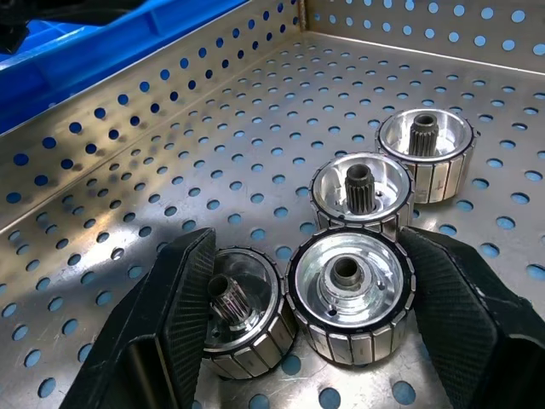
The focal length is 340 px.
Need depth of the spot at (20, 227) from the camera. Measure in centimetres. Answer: 17.0cm
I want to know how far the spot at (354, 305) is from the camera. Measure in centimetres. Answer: 9.0cm
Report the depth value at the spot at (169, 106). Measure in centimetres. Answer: 21.2cm
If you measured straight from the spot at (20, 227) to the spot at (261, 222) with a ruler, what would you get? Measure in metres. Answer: 0.127m
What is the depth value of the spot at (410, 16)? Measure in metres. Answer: 0.212m
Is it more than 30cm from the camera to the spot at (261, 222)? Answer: no
